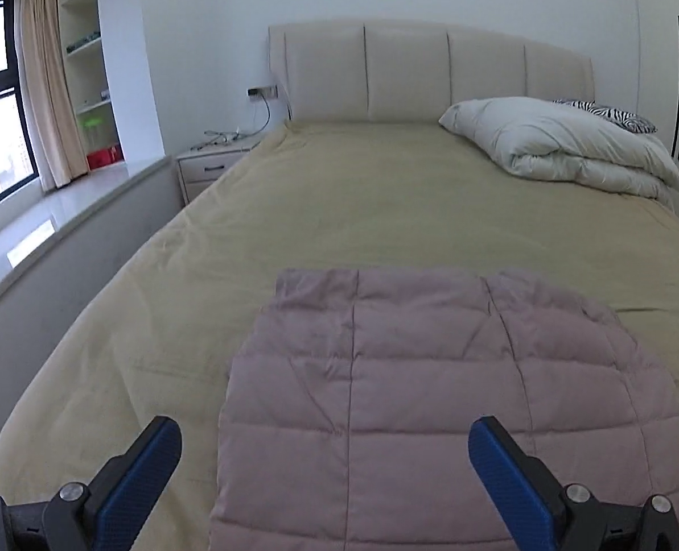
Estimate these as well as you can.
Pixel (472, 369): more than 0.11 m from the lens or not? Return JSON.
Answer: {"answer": true}
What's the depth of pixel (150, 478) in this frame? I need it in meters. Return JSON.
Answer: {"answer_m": 0.073}
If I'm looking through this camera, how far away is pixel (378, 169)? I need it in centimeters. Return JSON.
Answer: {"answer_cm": 103.8}
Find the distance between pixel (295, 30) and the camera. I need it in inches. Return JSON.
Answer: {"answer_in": 64.7}
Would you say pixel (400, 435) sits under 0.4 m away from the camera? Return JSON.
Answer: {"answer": true}
